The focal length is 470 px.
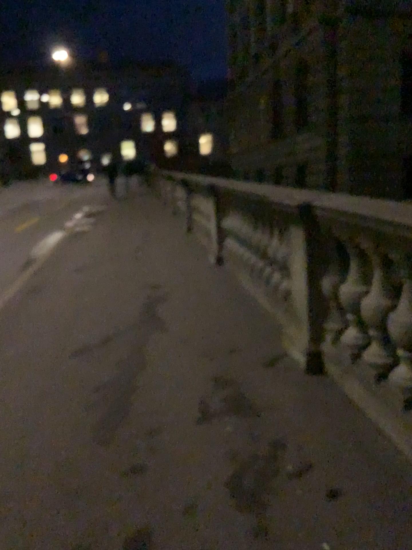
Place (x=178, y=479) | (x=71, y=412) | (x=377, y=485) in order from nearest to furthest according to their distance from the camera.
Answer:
(x=377, y=485) → (x=178, y=479) → (x=71, y=412)

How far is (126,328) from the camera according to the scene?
3996 millimetres

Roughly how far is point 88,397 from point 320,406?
1.37 meters

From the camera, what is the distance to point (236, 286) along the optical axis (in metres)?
4.87

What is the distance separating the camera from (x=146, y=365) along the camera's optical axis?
10.6 feet

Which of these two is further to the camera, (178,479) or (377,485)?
(178,479)

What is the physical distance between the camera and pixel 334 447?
2131mm

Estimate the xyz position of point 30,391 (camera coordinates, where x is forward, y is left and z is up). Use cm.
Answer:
(300, 113, -78)

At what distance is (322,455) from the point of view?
2084mm

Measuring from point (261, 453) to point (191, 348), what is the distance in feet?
4.54

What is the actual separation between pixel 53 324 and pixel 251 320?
1814mm

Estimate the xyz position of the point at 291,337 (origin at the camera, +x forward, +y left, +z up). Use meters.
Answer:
(3.34, -0.62, -0.49)

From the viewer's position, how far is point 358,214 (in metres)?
2.15

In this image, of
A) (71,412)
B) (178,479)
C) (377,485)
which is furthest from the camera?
(71,412)

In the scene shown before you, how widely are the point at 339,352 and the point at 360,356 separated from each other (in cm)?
19

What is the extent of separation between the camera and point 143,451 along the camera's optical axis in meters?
2.24

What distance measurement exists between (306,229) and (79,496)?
186 centimetres

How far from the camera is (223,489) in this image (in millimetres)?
1937

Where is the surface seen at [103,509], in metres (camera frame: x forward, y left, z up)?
(1.89, 0.41, -0.97)

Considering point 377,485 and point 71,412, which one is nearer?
point 377,485

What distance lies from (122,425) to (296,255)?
148 cm

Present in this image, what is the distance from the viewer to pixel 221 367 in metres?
3.08
